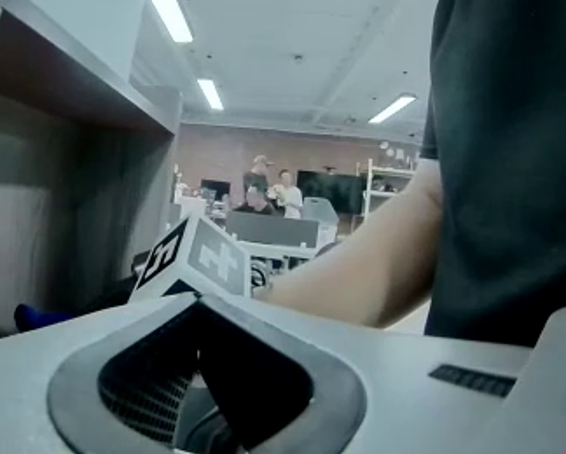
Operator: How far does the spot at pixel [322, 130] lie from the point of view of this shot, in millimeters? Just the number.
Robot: 4014
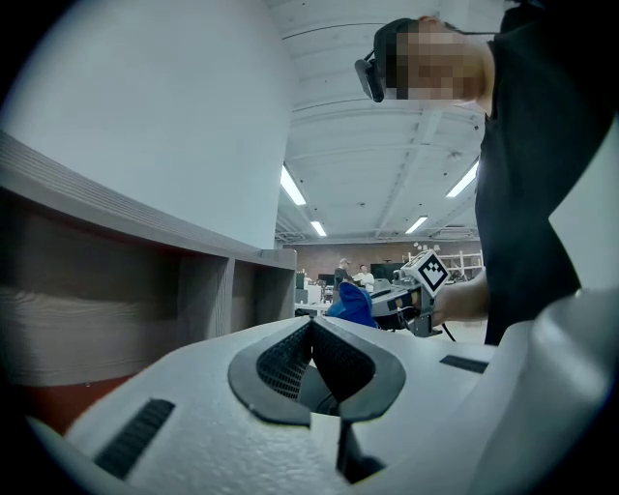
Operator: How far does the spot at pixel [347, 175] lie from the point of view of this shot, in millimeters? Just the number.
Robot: 2260
